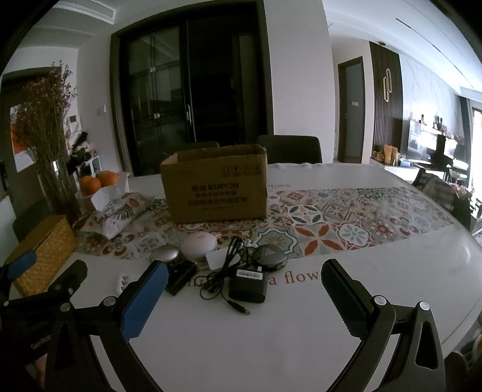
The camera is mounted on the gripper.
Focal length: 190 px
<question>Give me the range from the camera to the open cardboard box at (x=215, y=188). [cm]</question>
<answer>38.5 cm</answer>
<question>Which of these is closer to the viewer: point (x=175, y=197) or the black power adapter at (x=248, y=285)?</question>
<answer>the black power adapter at (x=248, y=285)</answer>
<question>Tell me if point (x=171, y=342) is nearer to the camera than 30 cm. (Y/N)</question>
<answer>Y</answer>
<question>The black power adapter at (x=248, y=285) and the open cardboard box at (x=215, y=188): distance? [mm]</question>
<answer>217 mm</answer>
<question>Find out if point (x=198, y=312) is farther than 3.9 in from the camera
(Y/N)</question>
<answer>Y</answer>
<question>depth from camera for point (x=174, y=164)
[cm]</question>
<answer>35.6 cm</answer>
